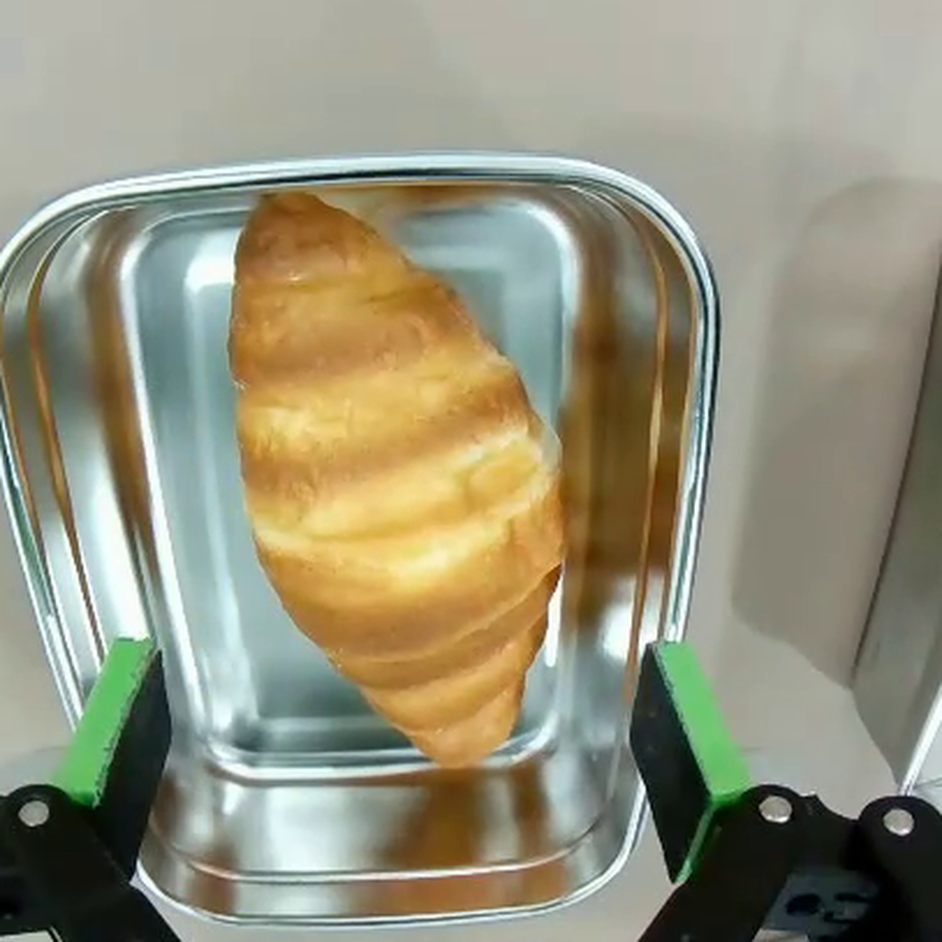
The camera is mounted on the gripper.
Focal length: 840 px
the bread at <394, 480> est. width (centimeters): 6.1
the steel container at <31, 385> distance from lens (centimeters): 14.7
